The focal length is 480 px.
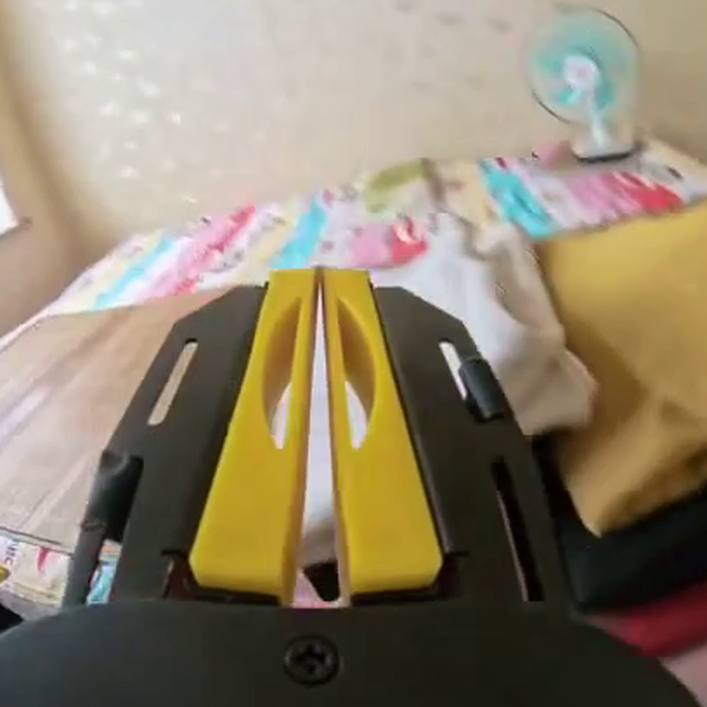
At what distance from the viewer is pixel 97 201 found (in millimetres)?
2323

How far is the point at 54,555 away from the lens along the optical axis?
577 millimetres

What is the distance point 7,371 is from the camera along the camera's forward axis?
1.26 metres

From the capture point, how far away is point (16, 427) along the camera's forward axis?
95.4cm

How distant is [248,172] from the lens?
82.40 inches

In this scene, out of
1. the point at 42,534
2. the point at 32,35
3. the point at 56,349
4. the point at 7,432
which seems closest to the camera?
the point at 42,534

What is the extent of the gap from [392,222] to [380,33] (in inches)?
33.98

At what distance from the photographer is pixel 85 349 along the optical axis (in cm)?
127.2

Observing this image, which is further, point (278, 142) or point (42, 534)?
point (278, 142)

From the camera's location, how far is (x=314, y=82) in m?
1.82

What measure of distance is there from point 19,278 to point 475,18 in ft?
8.07

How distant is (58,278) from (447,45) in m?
2.26

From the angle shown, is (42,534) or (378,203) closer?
(42,534)

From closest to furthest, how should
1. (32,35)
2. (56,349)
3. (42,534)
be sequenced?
(42,534) → (56,349) → (32,35)

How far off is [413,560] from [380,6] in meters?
2.09

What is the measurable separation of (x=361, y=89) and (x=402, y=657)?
2089 millimetres

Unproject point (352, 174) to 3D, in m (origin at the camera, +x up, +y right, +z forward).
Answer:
(0.778, 0.003, 2.011)

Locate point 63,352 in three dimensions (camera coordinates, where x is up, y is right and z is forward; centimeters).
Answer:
(-1.8, -87.0, 129.4)

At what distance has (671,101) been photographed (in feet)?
4.94

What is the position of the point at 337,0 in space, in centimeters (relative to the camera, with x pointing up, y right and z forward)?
(141.9, -4.2, 162.6)

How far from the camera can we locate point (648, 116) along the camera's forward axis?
1.56m

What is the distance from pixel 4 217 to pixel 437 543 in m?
2.84

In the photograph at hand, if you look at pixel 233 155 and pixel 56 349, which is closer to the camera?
pixel 56 349
